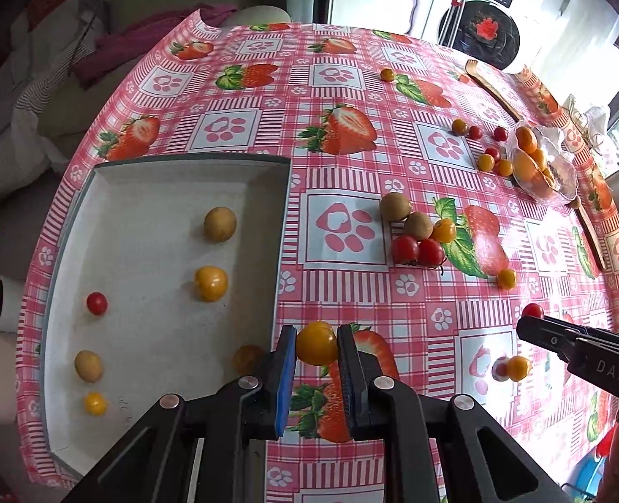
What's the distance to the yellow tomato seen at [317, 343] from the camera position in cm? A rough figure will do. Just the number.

11

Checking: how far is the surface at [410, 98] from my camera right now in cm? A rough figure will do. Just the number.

29

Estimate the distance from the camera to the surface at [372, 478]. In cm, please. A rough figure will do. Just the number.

13

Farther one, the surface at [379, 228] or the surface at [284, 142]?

surface at [284, 142]

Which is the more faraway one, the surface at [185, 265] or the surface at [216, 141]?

surface at [216, 141]

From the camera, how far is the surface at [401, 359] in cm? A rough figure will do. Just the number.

17

